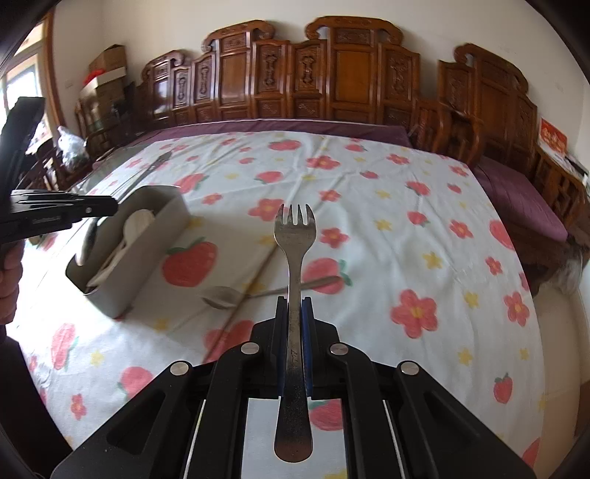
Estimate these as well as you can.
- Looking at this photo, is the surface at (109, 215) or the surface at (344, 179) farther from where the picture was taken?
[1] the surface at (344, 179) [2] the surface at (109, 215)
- [1]
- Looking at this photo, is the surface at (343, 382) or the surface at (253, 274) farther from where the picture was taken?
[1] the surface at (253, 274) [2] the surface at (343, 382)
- [1]
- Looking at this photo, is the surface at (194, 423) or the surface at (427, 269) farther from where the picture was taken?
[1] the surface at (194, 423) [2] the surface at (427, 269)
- [2]
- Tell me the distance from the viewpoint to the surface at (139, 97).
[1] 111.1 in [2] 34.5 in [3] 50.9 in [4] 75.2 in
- [3]
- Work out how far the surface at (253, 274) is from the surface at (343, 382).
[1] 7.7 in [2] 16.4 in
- [1]
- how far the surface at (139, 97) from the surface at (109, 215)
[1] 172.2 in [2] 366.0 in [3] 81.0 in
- [3]
